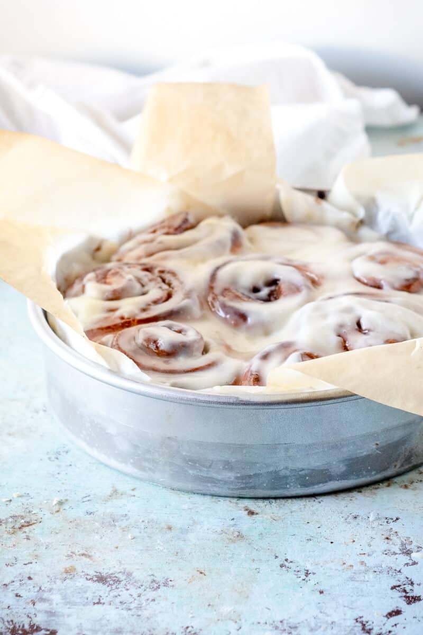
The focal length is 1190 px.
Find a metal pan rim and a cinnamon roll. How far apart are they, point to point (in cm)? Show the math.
Metal pan rim: at (174, 391), depth ≈ 60.5 cm
Cinnamon roll: at (129, 296), depth ≈ 72.4 cm
Difference across the image ≈ 5.9 cm
Depth difference = 72.4 - 60.5 = 11.9 cm
Distance = sqrt(difference across the image^2 + depth difference^2) = sqrt(5.9^2 + 11.9^2) = 13.3 cm
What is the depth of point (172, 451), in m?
0.630
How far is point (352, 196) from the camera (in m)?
0.842
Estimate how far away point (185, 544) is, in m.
0.602
